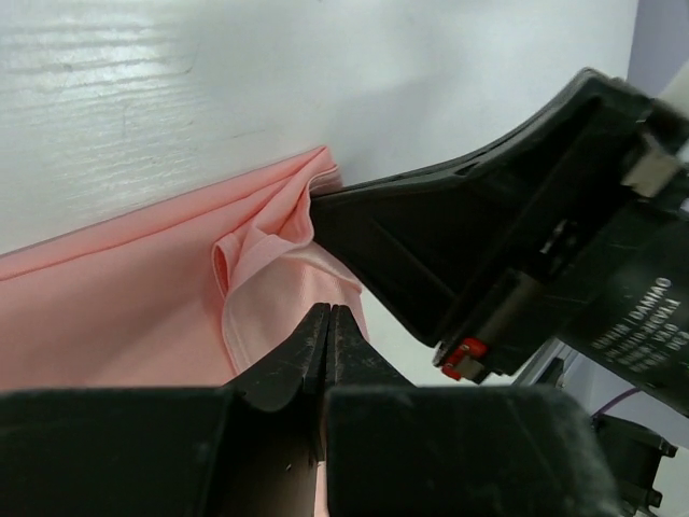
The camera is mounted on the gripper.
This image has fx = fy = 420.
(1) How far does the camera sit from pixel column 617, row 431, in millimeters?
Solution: 419 mm
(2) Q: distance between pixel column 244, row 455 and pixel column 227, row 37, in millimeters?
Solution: 152 mm
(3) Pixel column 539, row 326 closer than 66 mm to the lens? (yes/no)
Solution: no
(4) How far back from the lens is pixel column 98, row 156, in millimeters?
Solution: 130 mm
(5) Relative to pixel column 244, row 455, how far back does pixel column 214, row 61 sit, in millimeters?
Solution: 108 mm
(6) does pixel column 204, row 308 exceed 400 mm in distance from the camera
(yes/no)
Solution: no
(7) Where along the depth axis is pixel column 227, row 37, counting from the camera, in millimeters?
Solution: 151 mm
